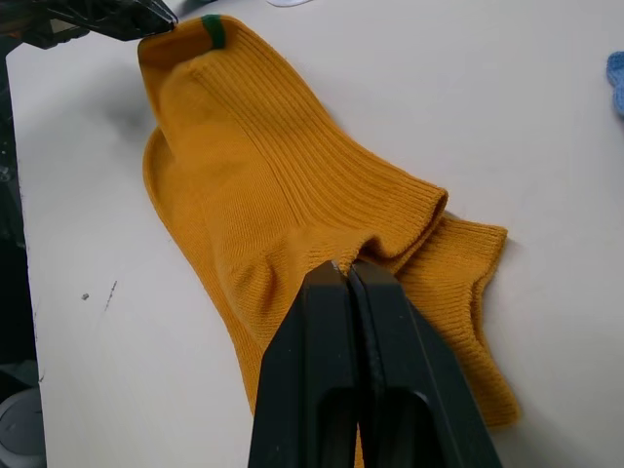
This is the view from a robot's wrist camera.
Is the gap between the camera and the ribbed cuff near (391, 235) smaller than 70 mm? Nope
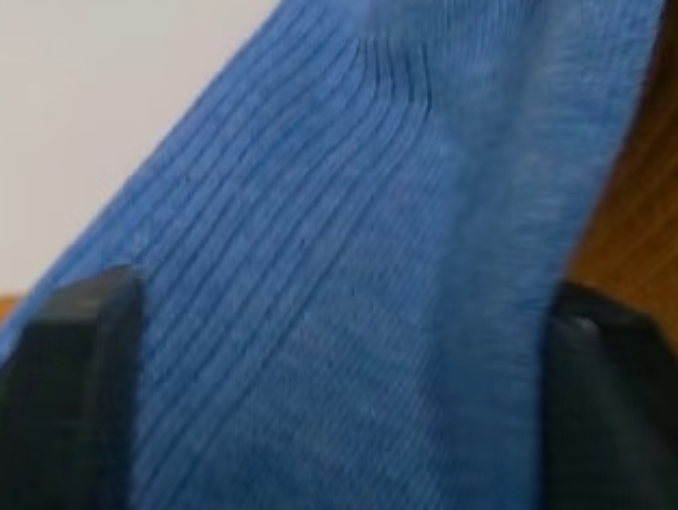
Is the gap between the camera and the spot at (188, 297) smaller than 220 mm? Yep
